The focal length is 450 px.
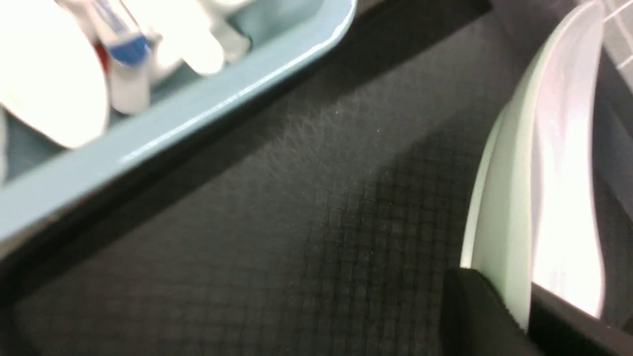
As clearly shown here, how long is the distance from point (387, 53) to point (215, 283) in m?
0.180

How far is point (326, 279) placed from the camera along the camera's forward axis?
26.5 cm

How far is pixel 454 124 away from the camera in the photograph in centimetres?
30.4

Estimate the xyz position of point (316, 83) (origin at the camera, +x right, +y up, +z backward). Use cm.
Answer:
(-0.1, 6.2, -27.6)

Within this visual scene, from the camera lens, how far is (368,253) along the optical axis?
0.275 meters

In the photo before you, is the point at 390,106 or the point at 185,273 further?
the point at 390,106

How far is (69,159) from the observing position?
0.493 ft

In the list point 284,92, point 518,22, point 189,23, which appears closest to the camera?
point 189,23

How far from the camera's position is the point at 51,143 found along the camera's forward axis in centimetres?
21.6

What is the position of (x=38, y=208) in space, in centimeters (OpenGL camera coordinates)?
(-9.2, -0.8, -14.7)

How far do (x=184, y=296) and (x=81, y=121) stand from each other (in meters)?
0.103

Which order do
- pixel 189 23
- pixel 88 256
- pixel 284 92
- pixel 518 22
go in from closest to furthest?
pixel 189 23 → pixel 88 256 → pixel 284 92 → pixel 518 22

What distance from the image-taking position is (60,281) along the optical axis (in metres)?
0.224

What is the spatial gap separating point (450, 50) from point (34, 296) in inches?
11.25

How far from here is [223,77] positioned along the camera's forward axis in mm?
169

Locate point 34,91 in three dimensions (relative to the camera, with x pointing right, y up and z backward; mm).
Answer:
(-126, 41, -199)

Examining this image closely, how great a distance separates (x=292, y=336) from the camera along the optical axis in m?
0.256

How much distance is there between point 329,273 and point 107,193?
0.129 m

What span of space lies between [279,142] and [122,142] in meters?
0.119

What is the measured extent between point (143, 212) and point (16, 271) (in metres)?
0.063

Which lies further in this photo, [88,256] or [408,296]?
[408,296]

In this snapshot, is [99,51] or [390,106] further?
[390,106]

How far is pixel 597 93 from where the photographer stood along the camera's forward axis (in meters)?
0.323
